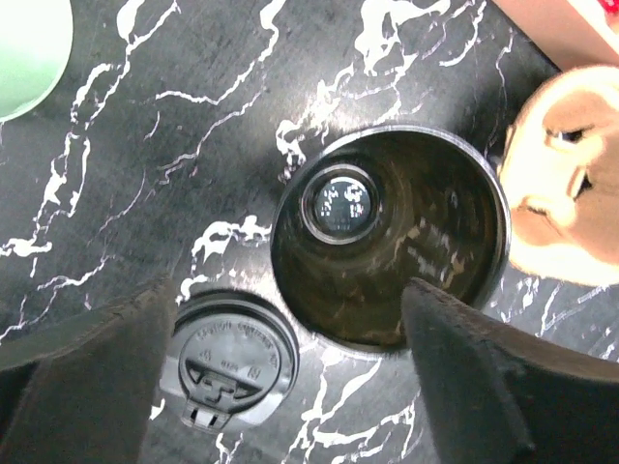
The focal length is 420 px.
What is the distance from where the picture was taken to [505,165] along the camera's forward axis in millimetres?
207

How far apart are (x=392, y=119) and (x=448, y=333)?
161 mm

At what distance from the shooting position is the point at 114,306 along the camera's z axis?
0.11 metres

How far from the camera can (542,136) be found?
0.814 ft

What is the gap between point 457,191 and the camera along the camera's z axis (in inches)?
6.72

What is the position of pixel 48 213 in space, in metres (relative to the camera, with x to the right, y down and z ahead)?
(-0.145, -0.011, 0.226)

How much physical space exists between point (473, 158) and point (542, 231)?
0.382 feet

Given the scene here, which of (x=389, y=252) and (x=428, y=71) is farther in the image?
(x=428, y=71)

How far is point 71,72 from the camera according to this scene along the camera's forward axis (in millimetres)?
212

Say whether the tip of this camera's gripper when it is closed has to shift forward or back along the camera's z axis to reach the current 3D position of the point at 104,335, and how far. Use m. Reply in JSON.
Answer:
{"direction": "back", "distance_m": 0.056}

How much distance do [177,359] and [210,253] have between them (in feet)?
0.21

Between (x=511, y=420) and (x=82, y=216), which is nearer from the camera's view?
(x=511, y=420)

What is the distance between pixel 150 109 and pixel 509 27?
20.4 centimetres

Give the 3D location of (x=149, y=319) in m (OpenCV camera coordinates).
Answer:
(-0.047, 0.026, 0.122)

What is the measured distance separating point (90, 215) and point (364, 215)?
15.4 centimetres

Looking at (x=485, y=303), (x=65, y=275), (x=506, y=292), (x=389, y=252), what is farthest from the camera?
(x=506, y=292)

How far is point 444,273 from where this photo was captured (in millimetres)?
179

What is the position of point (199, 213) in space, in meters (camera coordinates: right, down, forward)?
(-0.063, -0.011, 0.238)

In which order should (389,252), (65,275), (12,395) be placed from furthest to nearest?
(65,275) > (389,252) > (12,395)

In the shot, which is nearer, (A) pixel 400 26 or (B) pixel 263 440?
(A) pixel 400 26

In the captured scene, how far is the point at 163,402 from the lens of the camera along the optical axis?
26.2 centimetres

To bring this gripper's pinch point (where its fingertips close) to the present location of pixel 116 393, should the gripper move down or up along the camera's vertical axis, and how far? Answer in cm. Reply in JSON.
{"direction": "down", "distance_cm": 2.0}

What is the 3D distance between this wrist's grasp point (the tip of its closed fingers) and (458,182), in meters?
0.08

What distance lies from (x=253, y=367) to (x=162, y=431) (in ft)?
0.27

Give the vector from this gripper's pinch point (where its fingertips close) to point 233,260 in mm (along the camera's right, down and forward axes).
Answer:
(-37, -2, 98)

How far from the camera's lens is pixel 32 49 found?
18.2cm

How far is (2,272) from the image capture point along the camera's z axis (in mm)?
230
